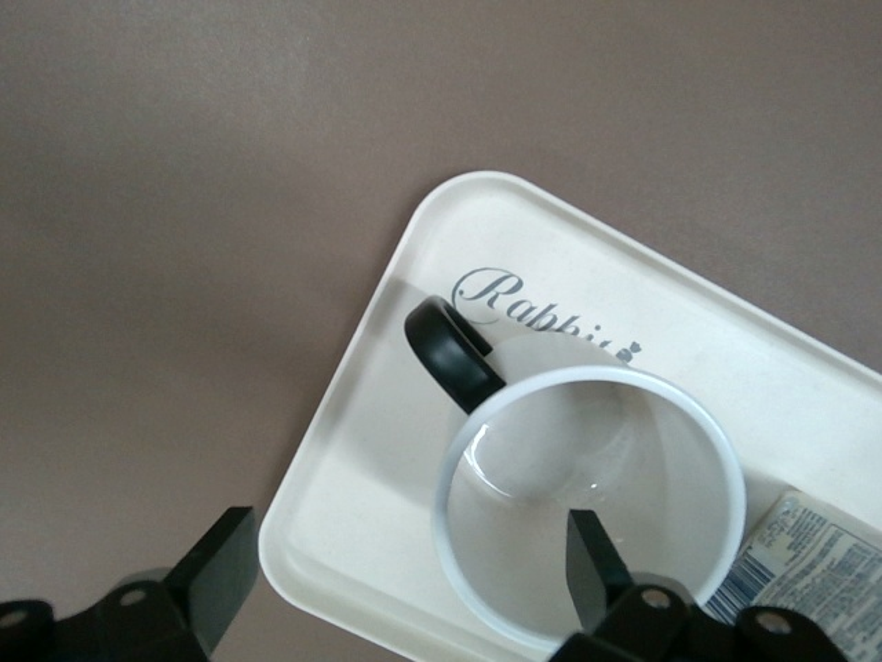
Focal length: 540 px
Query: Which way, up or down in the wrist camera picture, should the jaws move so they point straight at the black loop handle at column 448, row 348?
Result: Up.
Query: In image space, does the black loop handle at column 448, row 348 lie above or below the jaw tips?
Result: Above.
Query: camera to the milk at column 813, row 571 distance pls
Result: 8.5 inches.
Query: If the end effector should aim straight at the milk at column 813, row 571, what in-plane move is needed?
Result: 6.3 inches to the right, 1.5 inches down.
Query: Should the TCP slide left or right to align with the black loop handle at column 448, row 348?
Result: Right.
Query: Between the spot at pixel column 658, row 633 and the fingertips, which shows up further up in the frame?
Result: The fingertips.
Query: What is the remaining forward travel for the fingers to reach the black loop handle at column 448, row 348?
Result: 0.4 inches.
